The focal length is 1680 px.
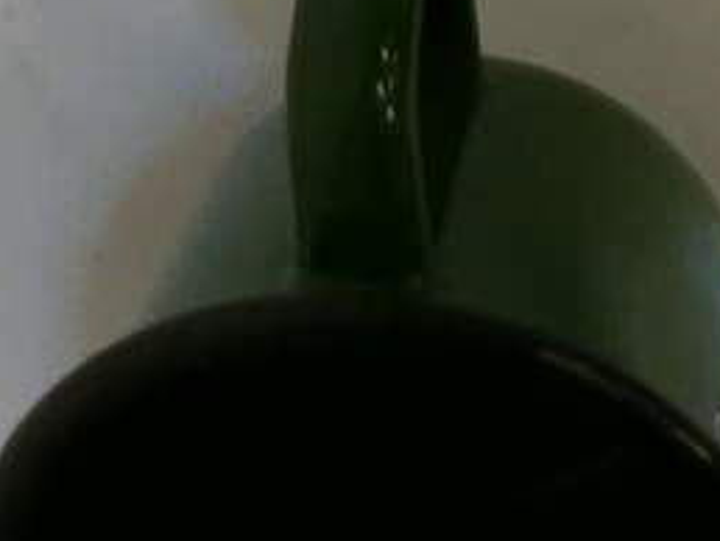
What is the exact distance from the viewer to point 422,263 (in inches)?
5.63

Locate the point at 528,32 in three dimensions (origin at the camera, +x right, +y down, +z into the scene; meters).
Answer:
(0.025, -0.036, 0.250)

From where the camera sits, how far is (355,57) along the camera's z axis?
0.462 feet

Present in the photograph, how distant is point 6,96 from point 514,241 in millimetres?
142

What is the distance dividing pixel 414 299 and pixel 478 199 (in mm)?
23

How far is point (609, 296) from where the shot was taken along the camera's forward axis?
152 millimetres

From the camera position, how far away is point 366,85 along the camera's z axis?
0.457ft

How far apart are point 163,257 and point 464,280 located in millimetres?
137

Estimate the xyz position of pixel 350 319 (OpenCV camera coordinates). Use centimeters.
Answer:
(-0.1, 0.4, 13.8)

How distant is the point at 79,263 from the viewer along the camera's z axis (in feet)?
0.913

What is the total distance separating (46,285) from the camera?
281mm

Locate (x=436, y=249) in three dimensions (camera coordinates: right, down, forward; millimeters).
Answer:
(7, -2, 146)

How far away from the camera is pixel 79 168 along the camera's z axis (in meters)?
0.274

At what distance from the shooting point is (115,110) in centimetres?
27.0

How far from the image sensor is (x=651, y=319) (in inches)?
6.08

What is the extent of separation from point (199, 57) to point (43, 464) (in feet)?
0.410
